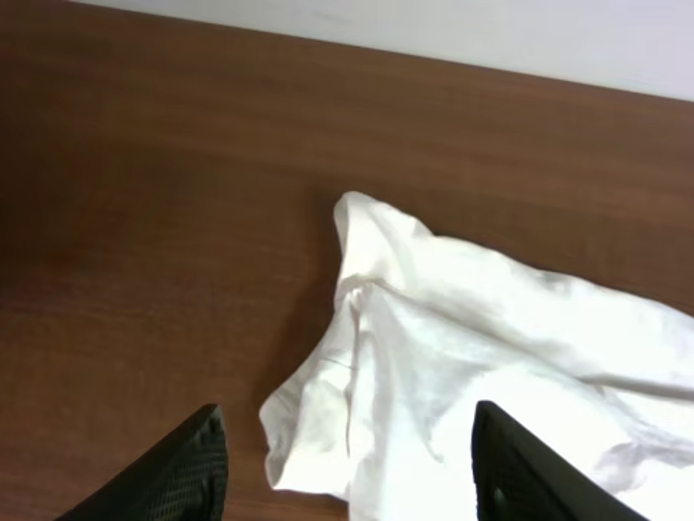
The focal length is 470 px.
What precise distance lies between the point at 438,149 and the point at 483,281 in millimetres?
133

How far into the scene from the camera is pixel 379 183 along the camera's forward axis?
0.384m

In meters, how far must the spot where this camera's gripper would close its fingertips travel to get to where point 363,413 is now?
0.184

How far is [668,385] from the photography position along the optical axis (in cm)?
31.9

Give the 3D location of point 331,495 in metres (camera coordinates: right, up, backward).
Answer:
(-0.009, -0.141, -0.280)

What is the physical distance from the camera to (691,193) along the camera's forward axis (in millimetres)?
398

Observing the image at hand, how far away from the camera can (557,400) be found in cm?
30.0

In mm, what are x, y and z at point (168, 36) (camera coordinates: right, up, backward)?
(-169, 212, -445)

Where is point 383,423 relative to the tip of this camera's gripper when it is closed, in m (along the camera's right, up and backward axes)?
(0.021, -0.060, -0.176)

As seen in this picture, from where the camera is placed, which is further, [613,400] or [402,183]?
[402,183]

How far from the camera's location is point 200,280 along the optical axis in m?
0.337

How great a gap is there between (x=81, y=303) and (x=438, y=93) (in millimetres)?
342

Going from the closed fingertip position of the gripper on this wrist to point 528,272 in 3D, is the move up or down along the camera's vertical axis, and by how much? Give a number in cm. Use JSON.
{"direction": "up", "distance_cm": 2.5}

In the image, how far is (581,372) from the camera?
319mm

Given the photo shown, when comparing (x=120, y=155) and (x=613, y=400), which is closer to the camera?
(x=613, y=400)

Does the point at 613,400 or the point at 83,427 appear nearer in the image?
the point at 83,427

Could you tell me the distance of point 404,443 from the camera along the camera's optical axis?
268mm

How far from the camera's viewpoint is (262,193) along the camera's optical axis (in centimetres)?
37.3

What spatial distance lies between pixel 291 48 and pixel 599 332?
0.362 metres

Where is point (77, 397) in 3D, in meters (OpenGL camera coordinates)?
(-0.170, -0.086, -0.296)

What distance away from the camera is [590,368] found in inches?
12.57

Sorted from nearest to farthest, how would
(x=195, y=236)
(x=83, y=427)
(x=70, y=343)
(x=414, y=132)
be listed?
(x=83, y=427), (x=70, y=343), (x=195, y=236), (x=414, y=132)

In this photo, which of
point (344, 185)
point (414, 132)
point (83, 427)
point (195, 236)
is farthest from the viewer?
point (414, 132)

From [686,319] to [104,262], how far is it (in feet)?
1.385

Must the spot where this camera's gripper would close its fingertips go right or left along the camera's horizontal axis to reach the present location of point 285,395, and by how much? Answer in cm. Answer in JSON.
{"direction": "left", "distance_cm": 3.6}

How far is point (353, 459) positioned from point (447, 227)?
189mm

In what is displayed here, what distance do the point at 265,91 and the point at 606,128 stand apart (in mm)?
313
